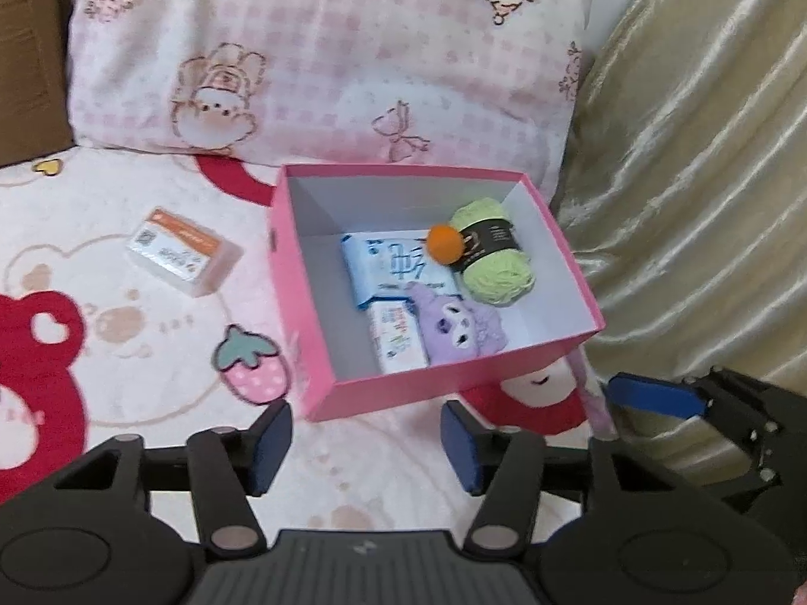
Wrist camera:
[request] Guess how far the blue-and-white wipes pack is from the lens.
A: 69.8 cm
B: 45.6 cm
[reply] B
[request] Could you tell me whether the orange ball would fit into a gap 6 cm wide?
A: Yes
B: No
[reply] A
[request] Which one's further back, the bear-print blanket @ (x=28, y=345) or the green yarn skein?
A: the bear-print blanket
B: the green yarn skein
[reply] B
